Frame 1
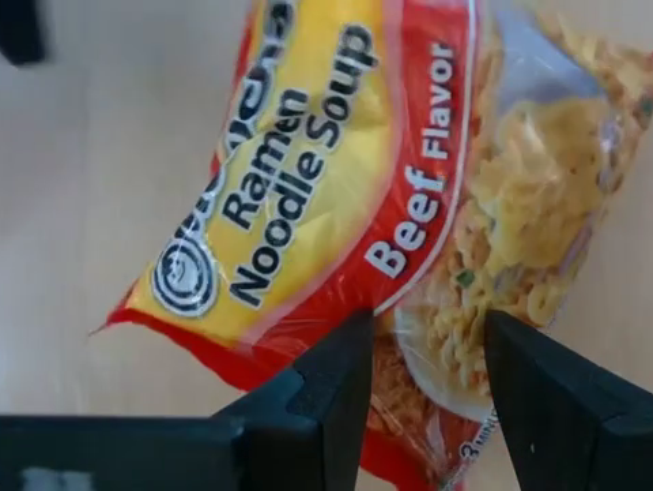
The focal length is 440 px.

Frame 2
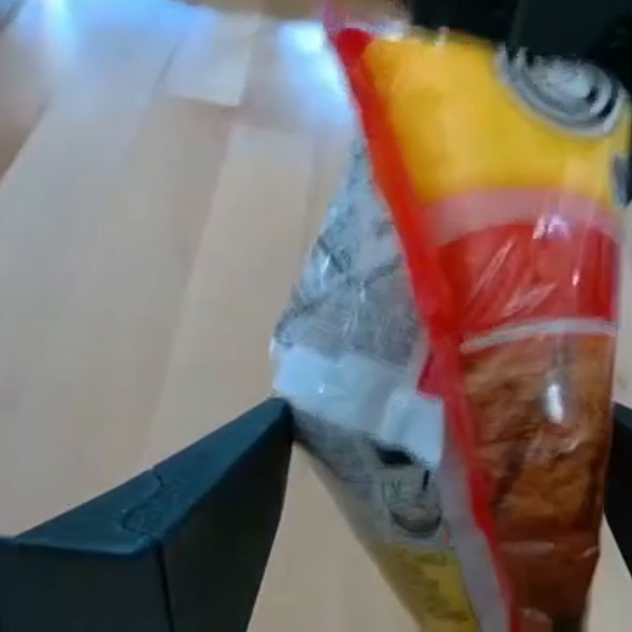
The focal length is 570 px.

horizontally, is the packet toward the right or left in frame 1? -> Right.
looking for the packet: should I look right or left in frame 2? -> Right.
